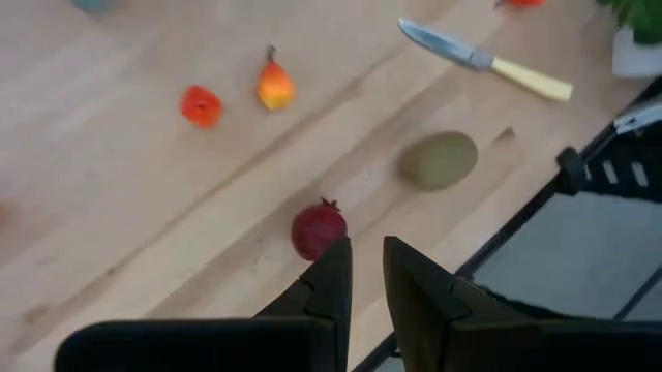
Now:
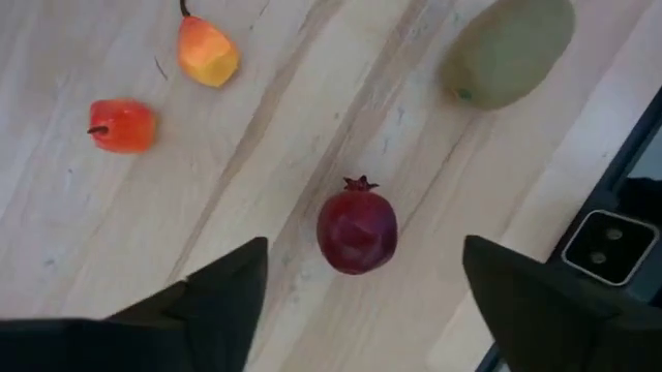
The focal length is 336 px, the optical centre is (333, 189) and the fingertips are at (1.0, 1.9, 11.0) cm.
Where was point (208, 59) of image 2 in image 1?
[277, 92]
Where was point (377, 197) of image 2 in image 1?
[339, 216]
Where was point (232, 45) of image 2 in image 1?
[294, 92]
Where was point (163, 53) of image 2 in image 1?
[243, 74]
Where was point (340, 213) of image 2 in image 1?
[315, 218]
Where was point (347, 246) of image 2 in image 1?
[312, 241]
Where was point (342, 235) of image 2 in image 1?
[312, 232]
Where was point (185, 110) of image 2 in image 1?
[241, 113]
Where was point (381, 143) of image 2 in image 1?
[351, 185]
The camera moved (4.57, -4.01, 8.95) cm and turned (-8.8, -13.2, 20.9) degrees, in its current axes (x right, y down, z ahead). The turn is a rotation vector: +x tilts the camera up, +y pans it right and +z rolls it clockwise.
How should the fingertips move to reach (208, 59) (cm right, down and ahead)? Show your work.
Same point in image 1: (277, 92)
Lens distortion: small
With the camera's turn undone = (277, 92) rotated by (8.8, 13.2, -20.9) degrees = (311, 51)
Shift in x = 311 - 208 = 103 px
Pixels from centre = 311 - 333 = -22 px
Depth = (focal length * move right - pixels from centre * move ahead) / shift = (336 * 4.57 - (-22) * 8.95) / 103 = (1535.52 - (-196.9)) / 103 = 1732.42 / 103 = 16.8 cm
Right of the camera = (x - centre x) * depth / focal length = (208 - 333) * 16.8 / 336 = -6.2 cm
Down from the camera = (y - centre y) * depth / focal length = (59 - 189) * 16.8 / 336 = -6.5 cm
From the fingertips = (right, down, depth) - fingertips = (-6.2, -6.5, 16.8) - (1.0, 1.9, 11.0) = (-7.2, -8.4, 5.8) cm
Would the fingertips close on that exact spot? no
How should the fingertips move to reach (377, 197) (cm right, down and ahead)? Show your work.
Same point in image 1: (339, 216)
Lens distortion: small
With the camera's turn undone = (339, 216) rotated by (8.8, 13.2, -20.9) degrees = (417, 147)
Shift in y = 147 - 197 = -50 px
Pixels from centre = 147 - 189 = -42 px
Depth = (focal length * move down - pixels from centre * move ahead) / shift = (336 * (-4.01) - (-42) * 8.95) / (-50) = (-1347.36 - (-375.9)) / (-50) = -971.46 / (-50) = 19.4 cm
Right of the camera = (x - centre x) * depth / focal length = (377 - 333) * 19.4 / 336 = 2.5 cm
Down from the camera = (y - centre y) * depth / focal length = (197 - 189) * 19.4 / 336 = 0.5 cm
From the fingertips = (right, down, depth) - fingertips = (2.5, 0.5, 19.4) - (1.0, 1.9, 11.0) = (1.5, -1.4, 8.4) cm
Would the fingertips close on that exact spot? no
